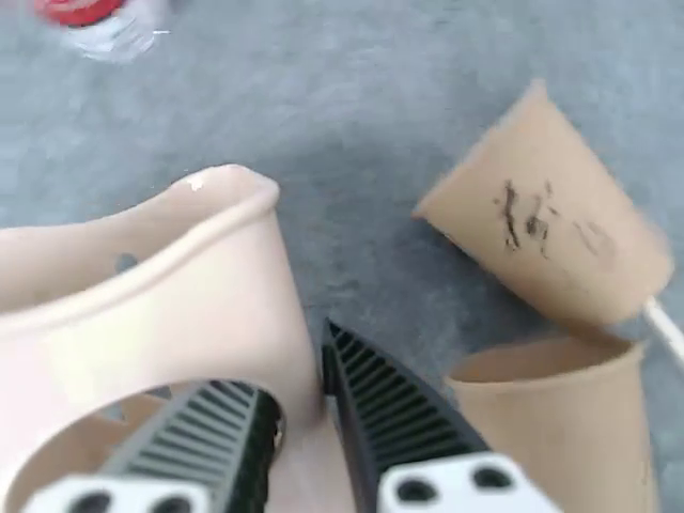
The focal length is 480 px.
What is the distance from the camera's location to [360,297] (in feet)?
0.724

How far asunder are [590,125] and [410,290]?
105mm

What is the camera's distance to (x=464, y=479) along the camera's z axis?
0.244 ft

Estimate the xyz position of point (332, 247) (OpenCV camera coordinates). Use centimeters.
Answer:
(0.1, -0.2, 22.3)

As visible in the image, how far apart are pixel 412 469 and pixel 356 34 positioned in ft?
0.657

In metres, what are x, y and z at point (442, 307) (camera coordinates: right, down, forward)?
(0.051, 0.025, 0.218)

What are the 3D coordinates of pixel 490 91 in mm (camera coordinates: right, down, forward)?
(71, -71, 218)

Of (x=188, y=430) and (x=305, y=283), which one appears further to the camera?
(x=305, y=283)

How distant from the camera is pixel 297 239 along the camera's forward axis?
0.224 metres

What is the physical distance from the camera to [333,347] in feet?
0.400

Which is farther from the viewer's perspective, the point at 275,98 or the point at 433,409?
the point at 275,98

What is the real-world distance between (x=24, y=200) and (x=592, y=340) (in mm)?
259

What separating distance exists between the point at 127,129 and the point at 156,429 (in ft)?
0.589

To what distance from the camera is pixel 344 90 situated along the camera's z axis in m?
0.224

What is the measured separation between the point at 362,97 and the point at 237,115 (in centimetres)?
5.9

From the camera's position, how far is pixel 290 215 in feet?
0.738

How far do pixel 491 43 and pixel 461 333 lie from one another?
0.430 feet

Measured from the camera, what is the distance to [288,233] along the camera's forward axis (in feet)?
0.737

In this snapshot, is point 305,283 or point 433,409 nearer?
point 433,409

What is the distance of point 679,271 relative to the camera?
0.205 metres

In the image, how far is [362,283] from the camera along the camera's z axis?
22.1 centimetres
